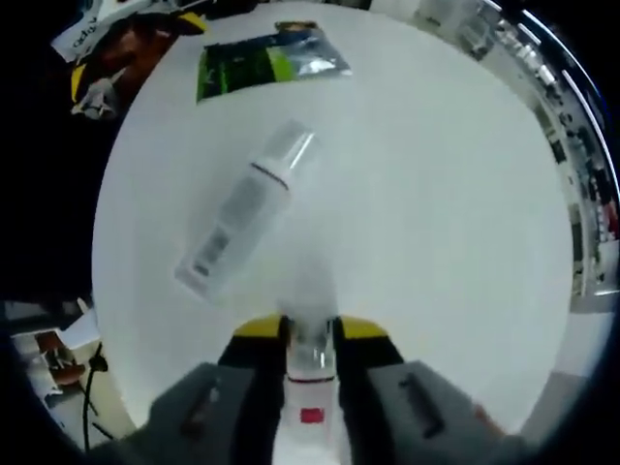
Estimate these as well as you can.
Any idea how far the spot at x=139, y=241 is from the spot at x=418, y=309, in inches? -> ~9.0 inches
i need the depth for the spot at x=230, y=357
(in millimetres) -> ~66 millimetres
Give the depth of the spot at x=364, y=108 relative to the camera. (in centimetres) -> ~15.8 centimetres
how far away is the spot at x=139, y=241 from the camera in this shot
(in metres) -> ~0.121 metres
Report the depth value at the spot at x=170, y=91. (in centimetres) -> ~14.6 centimetres
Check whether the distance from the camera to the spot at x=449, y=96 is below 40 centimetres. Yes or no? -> yes
